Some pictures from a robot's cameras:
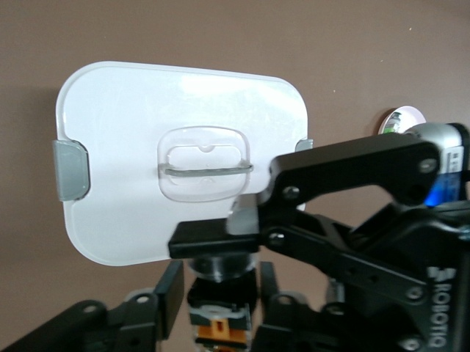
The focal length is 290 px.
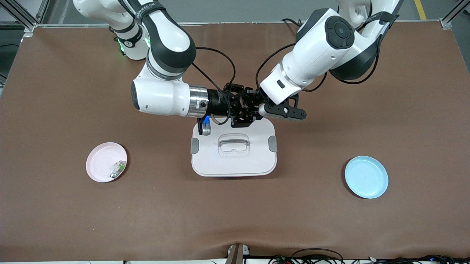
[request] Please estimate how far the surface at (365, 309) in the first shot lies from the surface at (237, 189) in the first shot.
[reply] 27.8 cm
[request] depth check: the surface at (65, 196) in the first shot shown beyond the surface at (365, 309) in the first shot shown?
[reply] Yes
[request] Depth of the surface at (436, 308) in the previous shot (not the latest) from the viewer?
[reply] 11.6 cm
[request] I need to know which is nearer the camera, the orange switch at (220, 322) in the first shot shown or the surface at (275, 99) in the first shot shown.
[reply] The orange switch at (220, 322) in the first shot shown
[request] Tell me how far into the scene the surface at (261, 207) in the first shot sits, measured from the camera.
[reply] 11.6 cm
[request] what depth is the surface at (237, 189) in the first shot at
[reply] 38.6 cm
